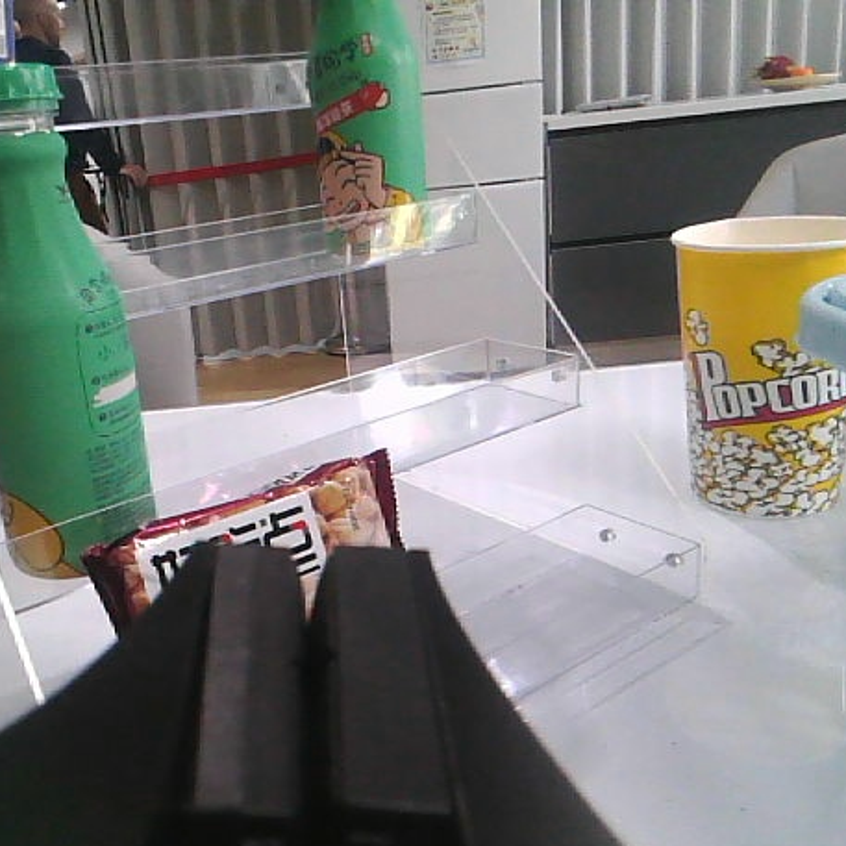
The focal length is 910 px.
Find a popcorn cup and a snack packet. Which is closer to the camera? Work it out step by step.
Popcorn cup: at (765, 361), depth: about 53.7 cm
Snack packet: at (256, 526), depth: about 36.9 cm
Comparison: 36.9 < 53.7
Answer: snack packet
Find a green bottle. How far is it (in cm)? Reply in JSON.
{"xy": [49, 354], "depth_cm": 35.3}
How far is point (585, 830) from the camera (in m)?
0.07
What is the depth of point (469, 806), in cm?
6.9
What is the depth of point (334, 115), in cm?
52.1
